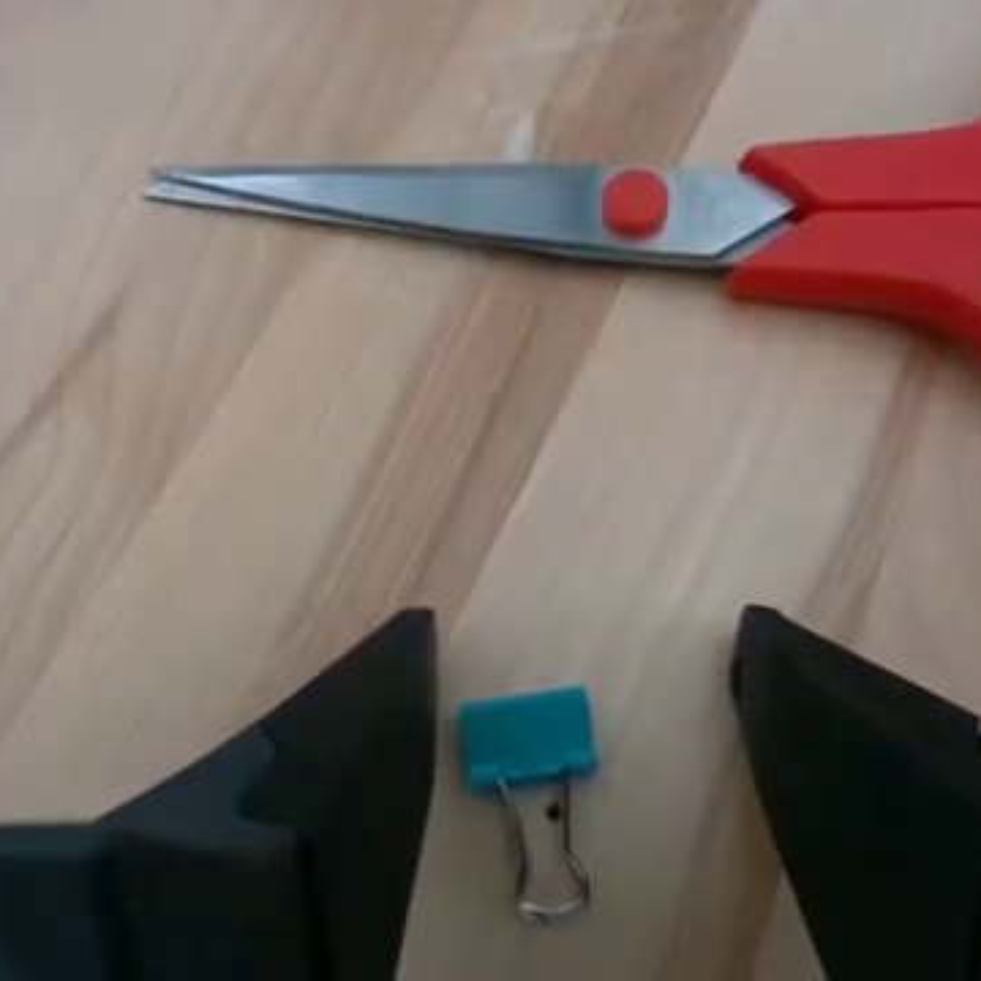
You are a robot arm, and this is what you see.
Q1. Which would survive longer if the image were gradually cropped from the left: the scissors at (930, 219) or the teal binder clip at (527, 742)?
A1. the scissors

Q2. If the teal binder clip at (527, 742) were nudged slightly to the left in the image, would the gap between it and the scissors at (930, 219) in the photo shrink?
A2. no

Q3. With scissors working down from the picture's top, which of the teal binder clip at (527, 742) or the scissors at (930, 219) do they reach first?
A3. the scissors

